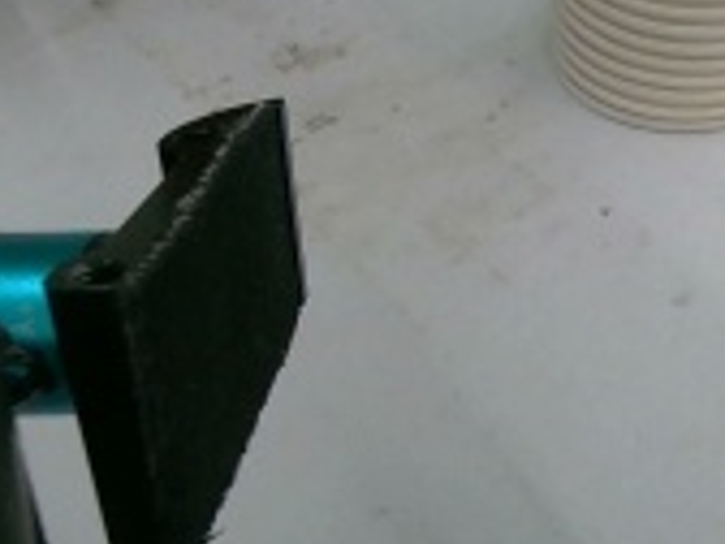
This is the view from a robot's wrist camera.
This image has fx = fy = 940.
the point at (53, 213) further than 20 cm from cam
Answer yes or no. Yes
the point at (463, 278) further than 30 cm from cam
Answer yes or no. No
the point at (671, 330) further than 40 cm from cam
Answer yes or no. No
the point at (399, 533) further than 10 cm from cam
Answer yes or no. Yes
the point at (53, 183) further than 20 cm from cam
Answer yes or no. Yes
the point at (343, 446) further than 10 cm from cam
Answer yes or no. Yes
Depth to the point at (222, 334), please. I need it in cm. 9.3
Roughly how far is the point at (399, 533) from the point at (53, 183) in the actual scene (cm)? 13.5
